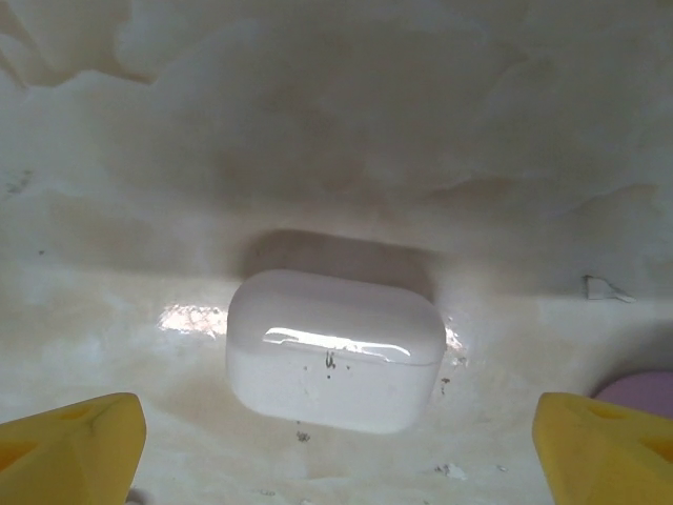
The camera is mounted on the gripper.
The distance from the point at (385, 177) to the white case at (333, 350) is 48 mm.
The point at (471, 279) and the point at (127, 57) sit about 110 mm from each other.
Of the point at (534, 54) and the point at (471, 279), the one in front from the camera's view is the point at (534, 54).
The white case at (333, 350) appears at a camera distance of 107 mm.
For the point at (385, 177) versus the point at (139, 369), closer to the camera is the point at (385, 177).
From where the picture was taken, the point at (127, 57) is about 105 mm away.
